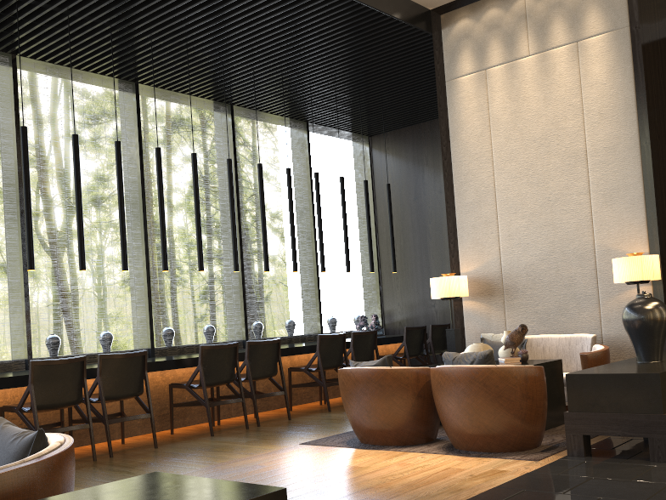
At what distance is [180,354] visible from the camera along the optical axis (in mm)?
9140

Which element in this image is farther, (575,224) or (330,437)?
(575,224)

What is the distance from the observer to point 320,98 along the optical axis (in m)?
10.2

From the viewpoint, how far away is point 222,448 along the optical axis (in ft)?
19.6

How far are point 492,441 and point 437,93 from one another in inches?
168

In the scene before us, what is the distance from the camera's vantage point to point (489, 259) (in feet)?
25.0

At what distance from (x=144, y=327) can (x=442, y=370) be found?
189 inches

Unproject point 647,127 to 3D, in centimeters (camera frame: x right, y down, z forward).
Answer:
(275, -106, 662)

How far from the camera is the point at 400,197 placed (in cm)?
1205

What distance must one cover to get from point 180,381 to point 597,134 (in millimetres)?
4656

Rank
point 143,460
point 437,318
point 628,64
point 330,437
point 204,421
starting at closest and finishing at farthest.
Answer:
point 143,460, point 330,437, point 628,64, point 204,421, point 437,318

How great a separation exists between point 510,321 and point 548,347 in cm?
64

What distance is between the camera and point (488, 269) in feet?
25.0

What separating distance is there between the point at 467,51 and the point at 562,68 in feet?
3.56

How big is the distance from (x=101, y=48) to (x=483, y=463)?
5858mm

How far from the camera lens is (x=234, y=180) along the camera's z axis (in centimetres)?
1009

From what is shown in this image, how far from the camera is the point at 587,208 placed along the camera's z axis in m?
6.97

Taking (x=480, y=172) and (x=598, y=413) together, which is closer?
(x=598, y=413)

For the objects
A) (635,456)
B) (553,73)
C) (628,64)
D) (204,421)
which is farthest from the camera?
(204,421)

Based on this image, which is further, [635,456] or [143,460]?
[143,460]

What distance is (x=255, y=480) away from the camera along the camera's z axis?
4.64 meters

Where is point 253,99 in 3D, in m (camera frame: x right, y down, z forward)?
(-1.05, -1.99, 10.09)

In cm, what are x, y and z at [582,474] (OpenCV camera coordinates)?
(139, 125, 414)
